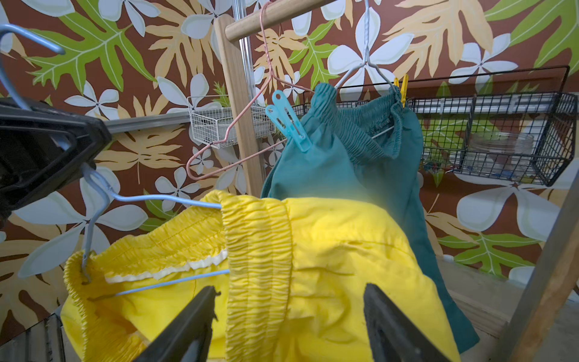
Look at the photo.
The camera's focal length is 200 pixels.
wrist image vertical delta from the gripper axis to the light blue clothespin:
58 mm up
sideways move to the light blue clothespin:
9 mm to the left
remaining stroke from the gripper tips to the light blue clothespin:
124 mm
